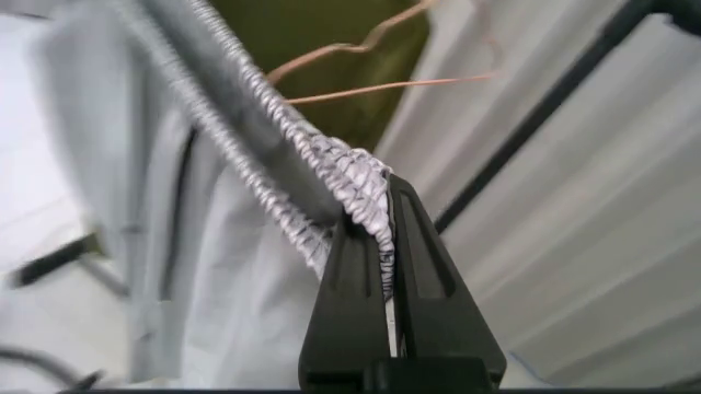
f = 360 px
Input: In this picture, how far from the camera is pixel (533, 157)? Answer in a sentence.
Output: In camera coordinates, pixel (533, 157) has a depth of 103 cm.
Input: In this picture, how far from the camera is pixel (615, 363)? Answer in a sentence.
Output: In camera coordinates, pixel (615, 363) has a depth of 125 cm.
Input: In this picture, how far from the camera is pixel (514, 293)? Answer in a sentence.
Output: In camera coordinates, pixel (514, 293) has a depth of 127 cm.
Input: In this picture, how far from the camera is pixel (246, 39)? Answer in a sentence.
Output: In camera coordinates, pixel (246, 39) has a depth of 45 cm.
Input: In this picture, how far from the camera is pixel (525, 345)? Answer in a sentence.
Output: In camera coordinates, pixel (525, 345) has a depth of 138 cm.
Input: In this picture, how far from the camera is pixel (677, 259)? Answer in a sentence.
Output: In camera coordinates, pixel (677, 259) has a depth of 100 cm.
